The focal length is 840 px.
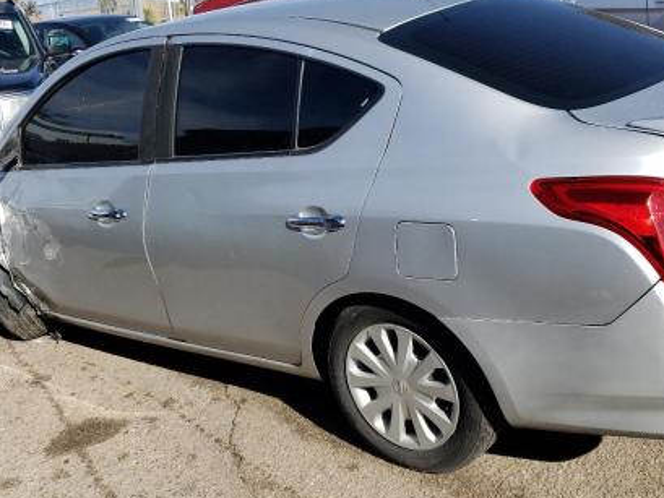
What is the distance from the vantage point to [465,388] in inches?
108

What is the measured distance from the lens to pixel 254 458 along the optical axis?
3.33 meters

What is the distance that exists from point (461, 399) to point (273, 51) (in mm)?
1443

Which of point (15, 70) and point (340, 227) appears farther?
point (15, 70)

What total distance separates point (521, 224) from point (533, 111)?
383 millimetres

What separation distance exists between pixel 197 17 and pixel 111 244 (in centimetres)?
106

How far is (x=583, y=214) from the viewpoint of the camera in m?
2.31

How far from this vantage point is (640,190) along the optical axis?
7.38 ft

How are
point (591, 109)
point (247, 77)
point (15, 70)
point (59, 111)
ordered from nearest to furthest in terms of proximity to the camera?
point (591, 109)
point (247, 77)
point (59, 111)
point (15, 70)

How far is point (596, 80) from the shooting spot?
2.79 m

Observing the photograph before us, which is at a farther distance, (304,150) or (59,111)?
(59,111)

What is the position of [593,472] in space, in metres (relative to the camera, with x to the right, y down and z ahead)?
(0.93, 0.80, 2.97)

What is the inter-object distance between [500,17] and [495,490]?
69.5 inches

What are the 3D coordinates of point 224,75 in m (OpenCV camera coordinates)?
(-0.42, -0.68, 3.29)

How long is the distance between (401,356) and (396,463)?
49 centimetres

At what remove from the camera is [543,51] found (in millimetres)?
2970

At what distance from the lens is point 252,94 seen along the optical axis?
3.19m

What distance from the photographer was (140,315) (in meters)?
3.76

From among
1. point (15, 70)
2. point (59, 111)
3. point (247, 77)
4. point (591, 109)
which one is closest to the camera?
point (591, 109)

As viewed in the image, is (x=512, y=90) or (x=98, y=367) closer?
(x=512, y=90)

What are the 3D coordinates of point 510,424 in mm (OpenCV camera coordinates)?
(576, 565, 2701)

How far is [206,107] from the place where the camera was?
131 inches

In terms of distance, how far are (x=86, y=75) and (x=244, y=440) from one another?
181cm
